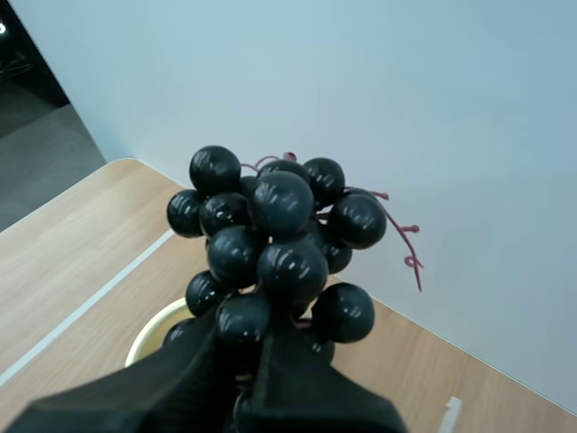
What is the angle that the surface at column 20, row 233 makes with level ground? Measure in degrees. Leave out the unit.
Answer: 0
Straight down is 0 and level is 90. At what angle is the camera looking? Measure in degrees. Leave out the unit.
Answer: 40
